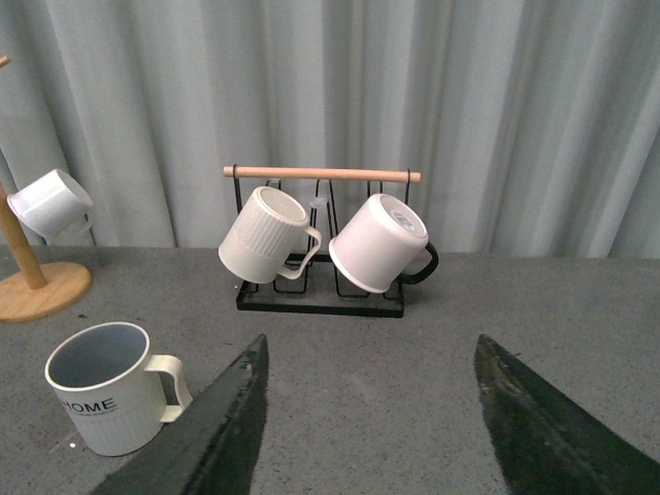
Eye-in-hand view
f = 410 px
State the up/down offset of the cup at <101, 371> from the gripper's pointing line in the gripper frame.
From the hand camera's perspective, the cup at <101, 371> is offset from the gripper centerline by 21.8 centimeters down.
From the wrist camera, does the cup at <101, 371> show up left or right of the gripper?
The side of the gripper that the cup at <101, 371> is on is the left.
How far past the fingertips, in the pointing direction, is the cup at <101, 371>?
The along-axis distance from the fingertips to the cup at <101, 371> works out to 19.8 centimeters.
